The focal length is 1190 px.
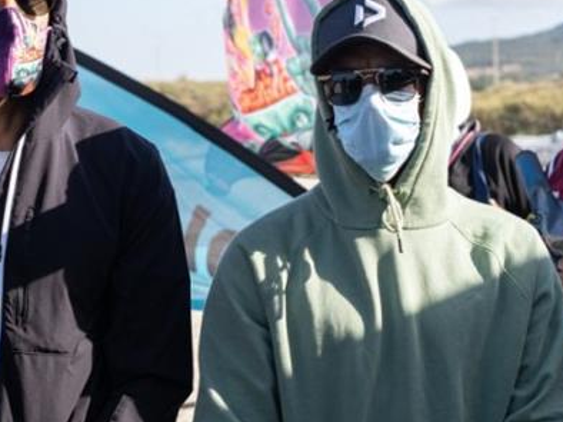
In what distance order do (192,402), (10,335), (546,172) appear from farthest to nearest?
(192,402) → (546,172) → (10,335)

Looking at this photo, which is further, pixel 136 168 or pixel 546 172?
pixel 546 172

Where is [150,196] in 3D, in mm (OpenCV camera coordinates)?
(-347, -38, 3175)

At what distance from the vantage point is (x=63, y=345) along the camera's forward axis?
301 cm

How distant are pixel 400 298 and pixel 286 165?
11350 mm

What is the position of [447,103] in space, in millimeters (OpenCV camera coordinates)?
(436, -281, 3111)

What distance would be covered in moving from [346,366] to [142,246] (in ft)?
2.25

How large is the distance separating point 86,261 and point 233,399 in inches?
22.0

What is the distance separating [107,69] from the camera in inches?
245

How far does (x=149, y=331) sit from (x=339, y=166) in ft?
2.14

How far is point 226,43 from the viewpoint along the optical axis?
49.8ft

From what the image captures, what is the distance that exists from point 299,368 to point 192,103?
63.8m

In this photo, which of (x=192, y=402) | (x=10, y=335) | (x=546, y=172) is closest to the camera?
(x=10, y=335)

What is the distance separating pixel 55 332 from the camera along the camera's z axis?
3.00 metres

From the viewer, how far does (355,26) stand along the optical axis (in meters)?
3.06

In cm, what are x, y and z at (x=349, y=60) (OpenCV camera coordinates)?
(18, -40, 314)

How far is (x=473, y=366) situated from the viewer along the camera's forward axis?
110 inches

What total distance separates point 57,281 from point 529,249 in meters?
1.18

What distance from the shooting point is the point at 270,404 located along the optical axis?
2797 millimetres

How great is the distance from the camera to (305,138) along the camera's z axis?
554 inches

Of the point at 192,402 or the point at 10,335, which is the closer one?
the point at 10,335

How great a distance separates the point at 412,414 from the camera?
2.73 m
